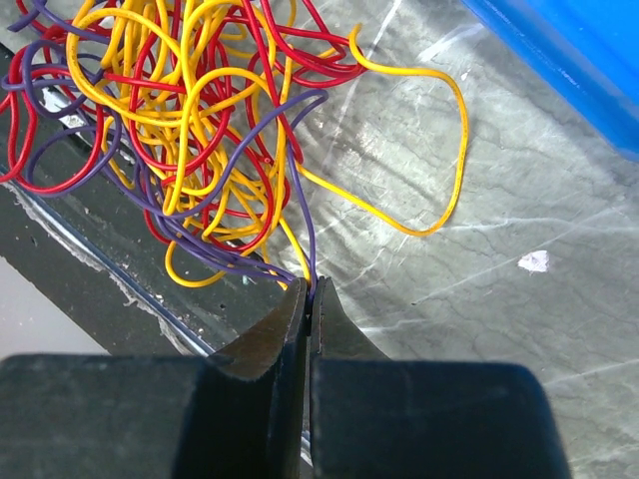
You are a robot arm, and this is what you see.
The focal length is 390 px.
Tell me how far into the scene the spot at <147, 303> sits, measured from the camera. Tell me briefly.
Answer:
21 centimeters.
From the camera, how far is the spot at <43, 218>? Answer in a sentence.
Answer:
Its depth is about 22 centimeters.
Measure the straight-line distance from the spot at <574, 218> to the spot at <560, 187>. Tell me briefly.
Answer:
Around 1 centimeter, point to point.
If I'm looking through this camera, how far away is the spot at <560, 187>? Answer in a sentence.
Answer:
I'd say 13 centimeters.
